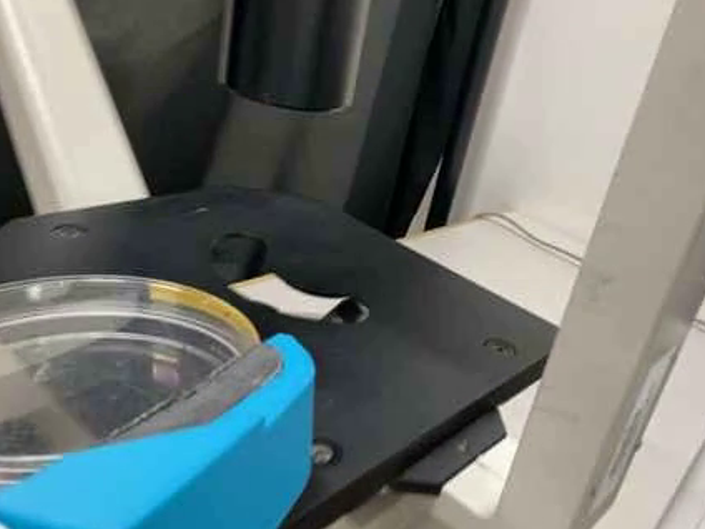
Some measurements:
I'm wondering how far the surface at (649, 340) is from the surface at (699, 458). Roughly is fine. Answer: Best guess: 7 cm.
Which has more distance from the camera: the surface at (454, 425) or the surface at (591, 418)? Answer: The surface at (454, 425) lies farther out.
Work out how far the surface at (667, 271) is from the camera's viewpoint. Roughly is fine. Answer: It's roughly 19 cm from the lens.
how far away is the surface at (659, 491) from the camera in this shot
Roughly is fine. Answer: It's roughly 53 cm from the lens.
Camera-wise, the surface at (704, 130) or the surface at (699, 458), which is closer? Answer: The surface at (704, 130) is closest.
From where this photo was taken, how far away is the surface at (649, 340)? Roughly is fine. Answer: That's 20 cm.
